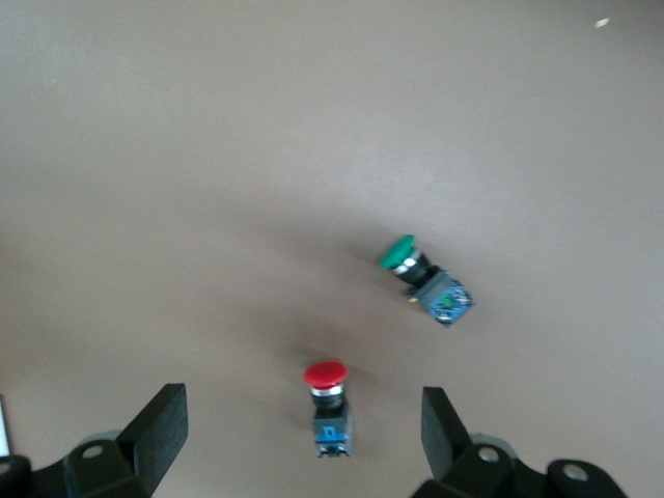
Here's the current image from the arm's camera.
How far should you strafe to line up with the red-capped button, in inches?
Right: 0.2 in.
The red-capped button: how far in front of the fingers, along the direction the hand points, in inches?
7.1 in.
